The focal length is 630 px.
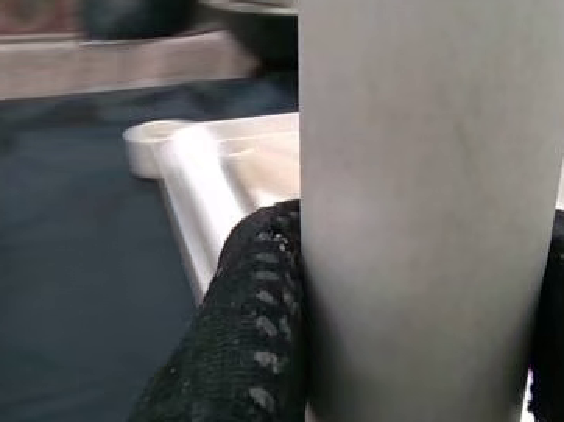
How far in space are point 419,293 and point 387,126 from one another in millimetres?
19

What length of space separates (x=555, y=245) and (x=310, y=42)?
4.0 cm

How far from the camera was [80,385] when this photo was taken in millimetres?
318

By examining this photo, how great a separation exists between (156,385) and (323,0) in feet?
0.142

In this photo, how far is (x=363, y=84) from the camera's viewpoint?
0.215 feet

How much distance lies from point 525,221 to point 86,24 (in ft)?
3.410

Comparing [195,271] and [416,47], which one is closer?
[416,47]

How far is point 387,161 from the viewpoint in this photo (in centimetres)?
6.6

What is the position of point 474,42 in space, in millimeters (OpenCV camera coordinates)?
(19, -17, 61)

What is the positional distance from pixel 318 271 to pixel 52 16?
3.421 feet

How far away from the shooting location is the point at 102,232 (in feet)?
1.458

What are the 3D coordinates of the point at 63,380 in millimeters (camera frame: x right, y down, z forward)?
(-105, 82, 321)

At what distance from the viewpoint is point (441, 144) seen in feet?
0.209

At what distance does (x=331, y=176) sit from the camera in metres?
0.072

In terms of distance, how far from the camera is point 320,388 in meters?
0.082

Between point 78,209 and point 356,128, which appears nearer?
point 356,128

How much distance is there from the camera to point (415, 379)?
0.243ft

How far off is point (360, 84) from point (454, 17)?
1.2 centimetres

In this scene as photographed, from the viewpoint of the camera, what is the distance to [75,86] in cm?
102.2

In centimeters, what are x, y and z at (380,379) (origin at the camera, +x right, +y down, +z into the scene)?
(1.2, 2.0, 7.6)

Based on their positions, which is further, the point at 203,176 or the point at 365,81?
the point at 203,176
